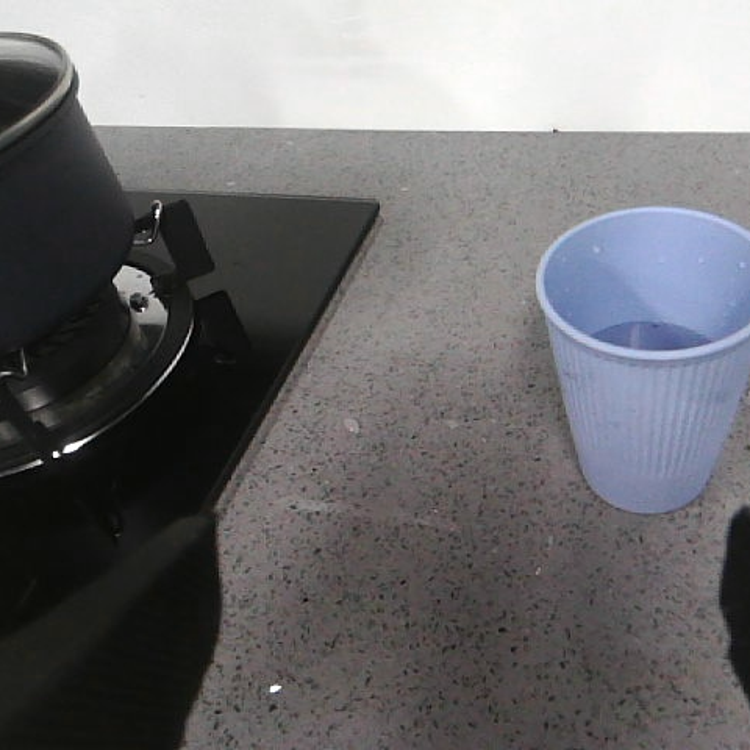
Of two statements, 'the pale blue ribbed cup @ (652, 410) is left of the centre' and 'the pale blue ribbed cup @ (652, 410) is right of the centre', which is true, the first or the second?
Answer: the second
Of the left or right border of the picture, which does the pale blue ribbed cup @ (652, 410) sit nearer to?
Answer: right
